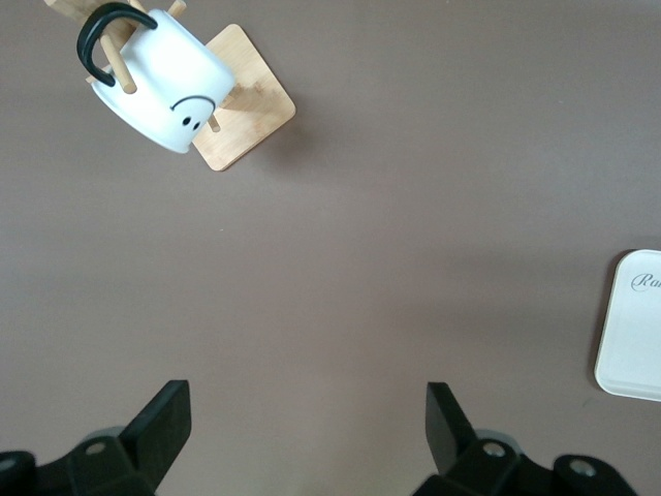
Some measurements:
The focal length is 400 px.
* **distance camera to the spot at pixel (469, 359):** 62.0 cm
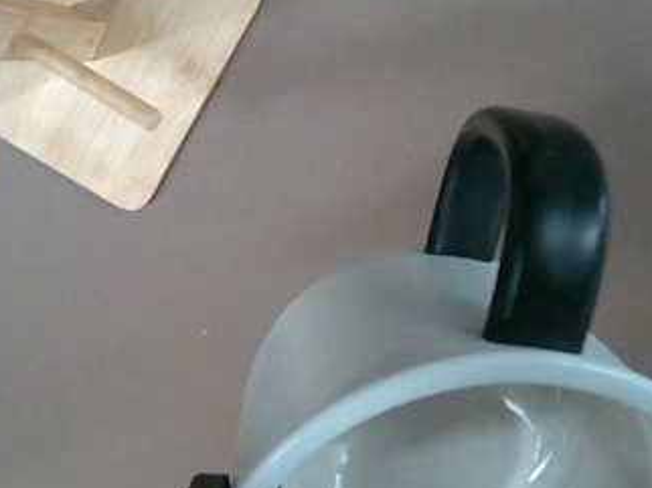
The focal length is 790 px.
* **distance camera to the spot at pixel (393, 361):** 11.8 cm
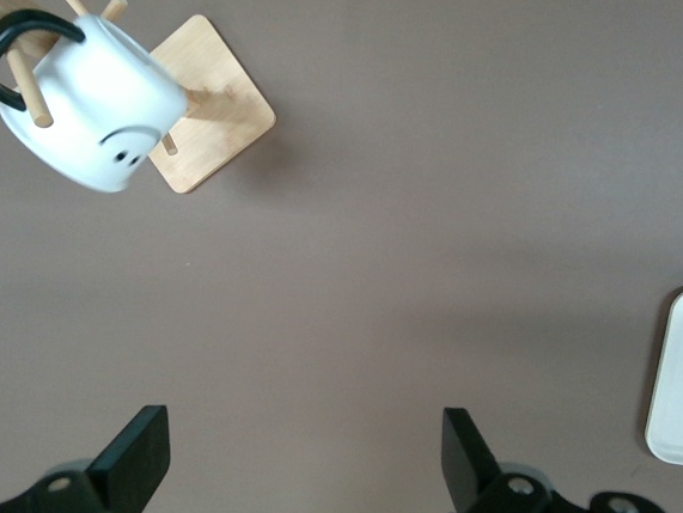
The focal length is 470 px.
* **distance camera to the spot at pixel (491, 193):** 55.7 cm
